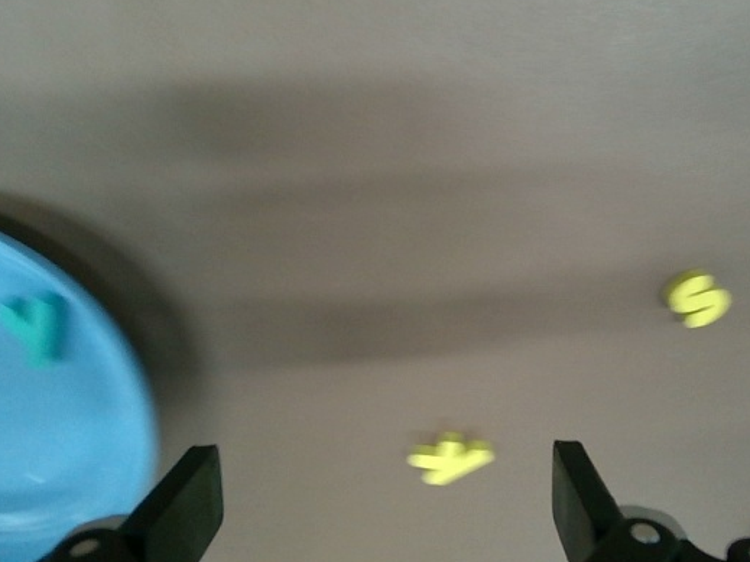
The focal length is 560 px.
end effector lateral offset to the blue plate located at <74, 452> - Left 16 cm
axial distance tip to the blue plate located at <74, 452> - 10 cm
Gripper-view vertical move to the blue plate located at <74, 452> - Down
